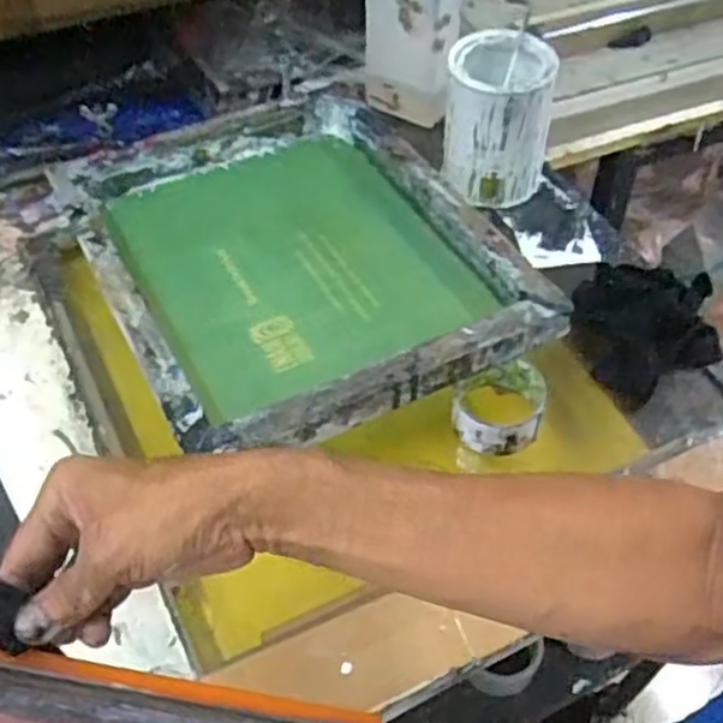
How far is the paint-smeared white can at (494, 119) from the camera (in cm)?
89.6
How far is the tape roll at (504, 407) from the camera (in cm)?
74.6
